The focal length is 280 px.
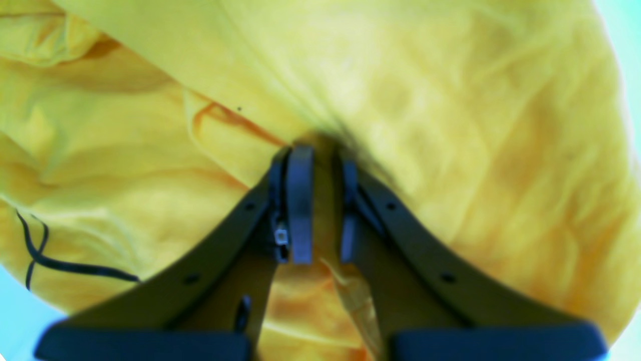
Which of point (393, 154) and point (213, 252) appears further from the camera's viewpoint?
point (393, 154)

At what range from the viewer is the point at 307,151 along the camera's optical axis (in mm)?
101

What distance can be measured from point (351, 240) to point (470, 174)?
54 millimetres

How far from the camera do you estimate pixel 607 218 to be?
10.0 centimetres

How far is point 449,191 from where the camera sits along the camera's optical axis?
0.352ft

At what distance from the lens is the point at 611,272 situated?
0.101 meters

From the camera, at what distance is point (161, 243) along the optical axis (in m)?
0.112

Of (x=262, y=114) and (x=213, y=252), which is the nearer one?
(x=213, y=252)

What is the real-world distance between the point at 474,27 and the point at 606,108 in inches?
2.13

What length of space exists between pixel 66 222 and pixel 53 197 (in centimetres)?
1.2

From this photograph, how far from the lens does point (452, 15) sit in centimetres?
10.6

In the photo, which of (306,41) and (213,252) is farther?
(306,41)

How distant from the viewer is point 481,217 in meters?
0.108

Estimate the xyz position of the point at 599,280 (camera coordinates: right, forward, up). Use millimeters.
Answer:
(106, 102, -38)

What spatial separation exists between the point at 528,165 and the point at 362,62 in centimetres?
7.6

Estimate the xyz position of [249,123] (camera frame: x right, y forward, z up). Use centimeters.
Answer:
(-3.0, 11.5, 2.4)

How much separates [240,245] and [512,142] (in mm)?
105

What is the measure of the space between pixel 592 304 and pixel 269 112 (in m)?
0.146

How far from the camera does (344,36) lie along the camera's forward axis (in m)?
0.109

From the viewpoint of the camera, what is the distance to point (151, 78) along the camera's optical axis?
0.119 meters

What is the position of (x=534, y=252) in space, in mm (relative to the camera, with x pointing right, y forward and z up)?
(85, 109, -29)
